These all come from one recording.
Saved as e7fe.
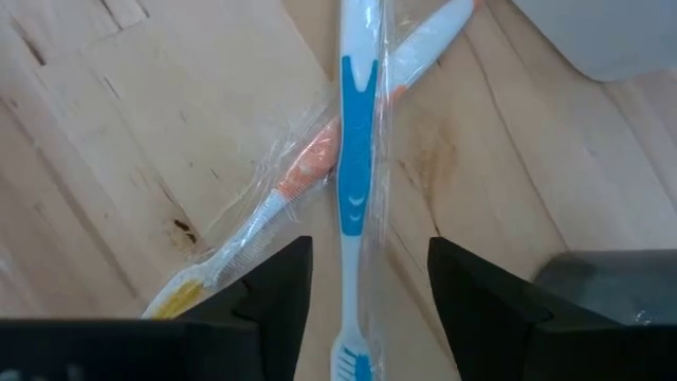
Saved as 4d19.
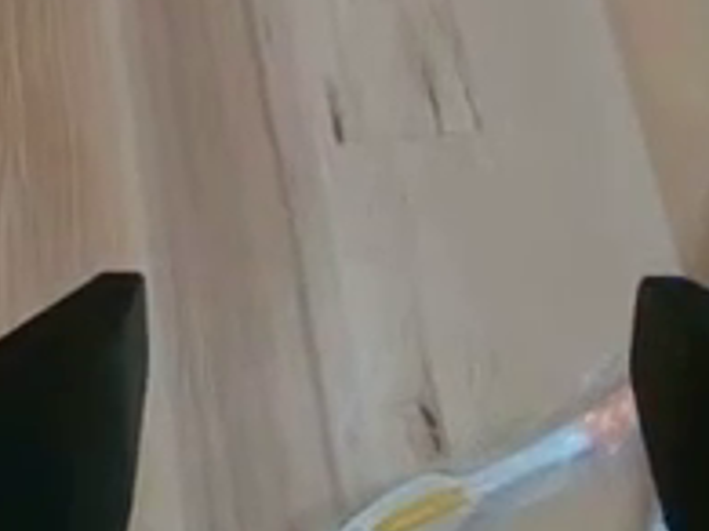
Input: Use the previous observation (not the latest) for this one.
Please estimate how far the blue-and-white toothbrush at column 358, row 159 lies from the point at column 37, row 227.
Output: My estimate is 10.6cm.
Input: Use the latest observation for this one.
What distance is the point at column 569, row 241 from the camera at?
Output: It's roughly 29.8cm from the lens.
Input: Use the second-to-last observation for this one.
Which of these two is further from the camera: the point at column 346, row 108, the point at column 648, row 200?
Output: Farther: the point at column 648, row 200
